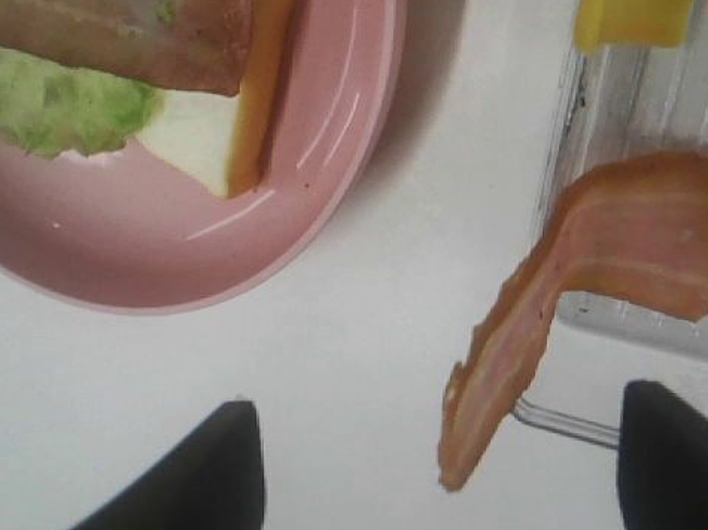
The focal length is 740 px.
How far should the hand move laterally to line up with the pink plate @ [114, 232]? Round it.
Left by 0.11 m
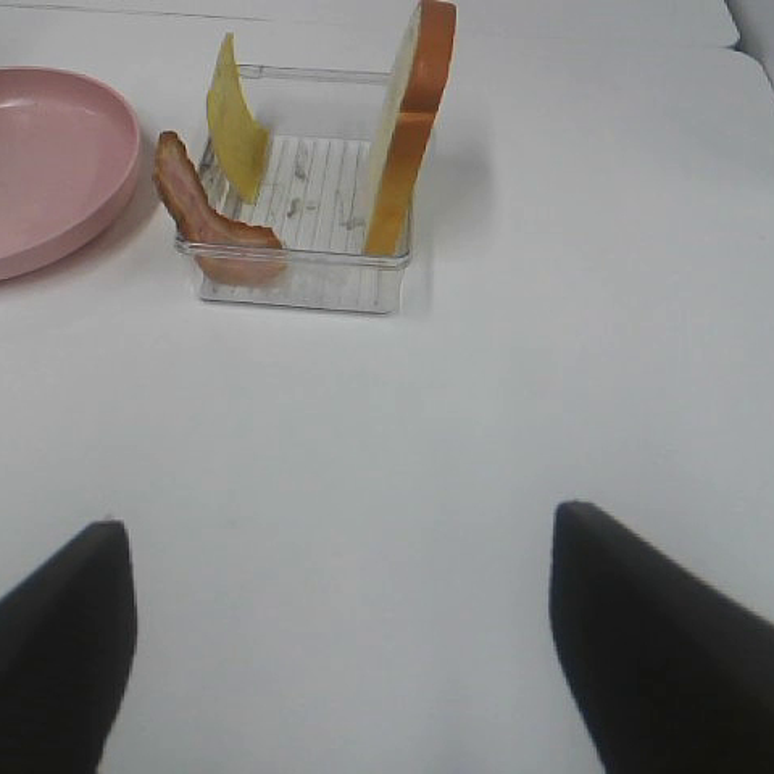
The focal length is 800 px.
How far should the hand move laterally to line up with the bread slice @ [421, 60]? Round it.
Right by 0.05 m
